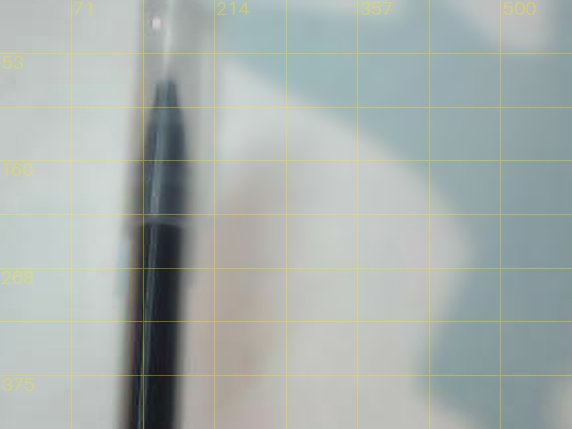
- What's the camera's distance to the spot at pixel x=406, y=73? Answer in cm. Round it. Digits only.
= 16
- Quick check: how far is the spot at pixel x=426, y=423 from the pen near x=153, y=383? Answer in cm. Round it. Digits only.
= 5
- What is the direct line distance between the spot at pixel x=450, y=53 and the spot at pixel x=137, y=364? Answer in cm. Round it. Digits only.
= 9
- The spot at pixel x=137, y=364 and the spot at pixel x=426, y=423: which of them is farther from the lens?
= spot at pixel x=426, y=423
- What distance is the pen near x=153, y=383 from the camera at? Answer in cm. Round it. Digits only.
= 11
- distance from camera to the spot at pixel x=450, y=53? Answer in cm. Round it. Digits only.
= 17
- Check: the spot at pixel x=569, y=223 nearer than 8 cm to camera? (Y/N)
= N.
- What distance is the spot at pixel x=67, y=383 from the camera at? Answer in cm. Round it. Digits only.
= 14
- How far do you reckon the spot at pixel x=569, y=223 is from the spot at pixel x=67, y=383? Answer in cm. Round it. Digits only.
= 8
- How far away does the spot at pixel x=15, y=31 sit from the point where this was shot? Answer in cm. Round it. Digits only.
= 17
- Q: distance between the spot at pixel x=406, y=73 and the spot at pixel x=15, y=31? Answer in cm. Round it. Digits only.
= 7
